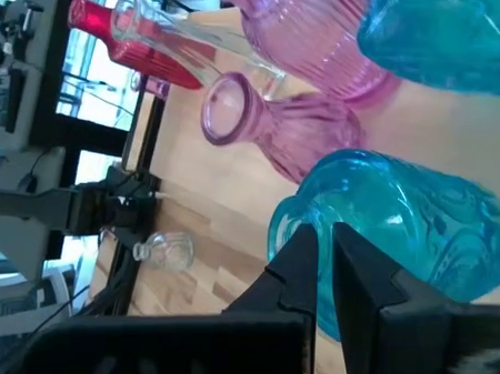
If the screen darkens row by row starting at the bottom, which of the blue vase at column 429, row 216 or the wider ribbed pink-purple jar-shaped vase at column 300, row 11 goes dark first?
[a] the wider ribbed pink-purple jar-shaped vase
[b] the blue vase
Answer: [b] the blue vase
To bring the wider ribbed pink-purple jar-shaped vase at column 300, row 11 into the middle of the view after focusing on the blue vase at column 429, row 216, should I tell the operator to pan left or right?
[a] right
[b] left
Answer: [b] left
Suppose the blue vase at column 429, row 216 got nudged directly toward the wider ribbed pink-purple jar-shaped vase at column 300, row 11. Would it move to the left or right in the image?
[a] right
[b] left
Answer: [b] left
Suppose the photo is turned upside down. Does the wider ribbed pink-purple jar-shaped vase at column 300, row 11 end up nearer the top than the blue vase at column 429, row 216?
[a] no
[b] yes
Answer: [a] no
